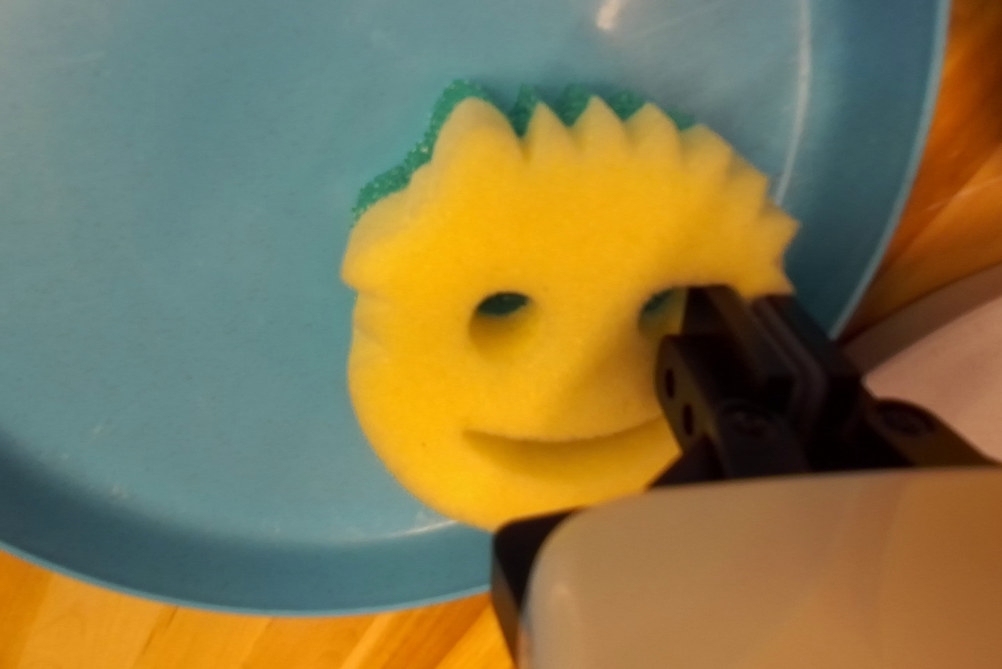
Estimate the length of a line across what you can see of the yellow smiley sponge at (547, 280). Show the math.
Real size ≈ 9.5 cm
Endpoints: (406, 487), (663, 113)
Apparent size = √((663 - 406)² + (487 - 113)²) = 454 px
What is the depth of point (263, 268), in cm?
17.3
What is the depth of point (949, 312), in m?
0.19
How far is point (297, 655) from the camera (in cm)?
26.2
